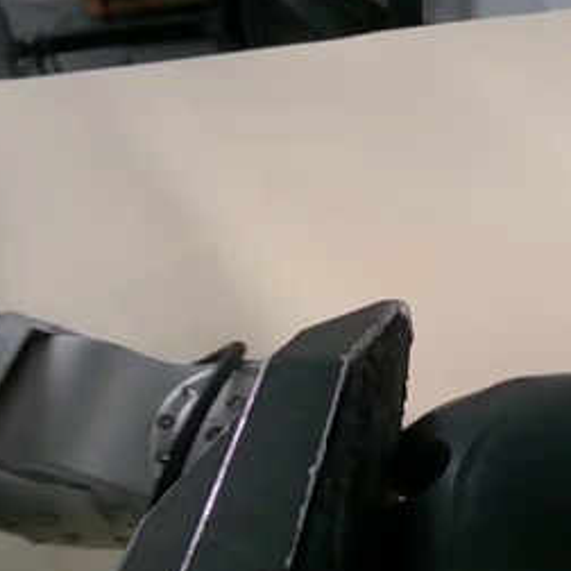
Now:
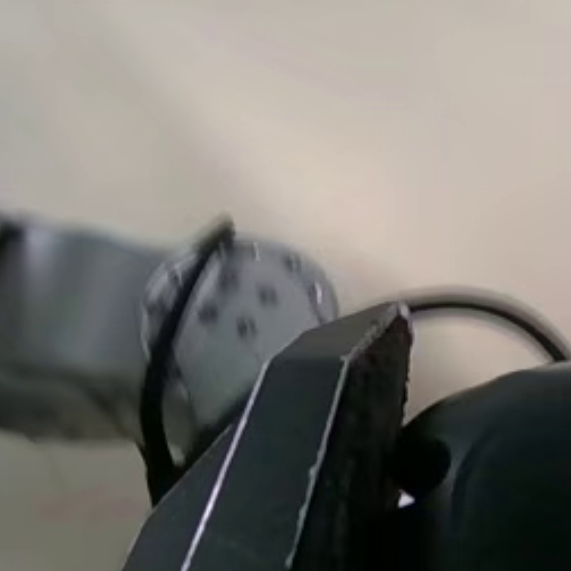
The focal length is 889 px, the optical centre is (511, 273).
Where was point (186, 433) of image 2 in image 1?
hidden
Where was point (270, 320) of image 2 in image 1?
hidden
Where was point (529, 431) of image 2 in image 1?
on the gripper
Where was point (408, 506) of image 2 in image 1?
on the gripper
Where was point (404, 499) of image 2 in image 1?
on the gripper
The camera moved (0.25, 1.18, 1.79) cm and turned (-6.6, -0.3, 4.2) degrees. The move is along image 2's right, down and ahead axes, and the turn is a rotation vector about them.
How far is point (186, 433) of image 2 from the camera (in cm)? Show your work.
Match in image 1: hidden, so can't triangulate
Estimated depth ≈ 25.3 cm
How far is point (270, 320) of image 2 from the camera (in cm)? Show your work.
Match in image 1: hidden, so can't triangulate
Estimated depth ≈ 26.8 cm
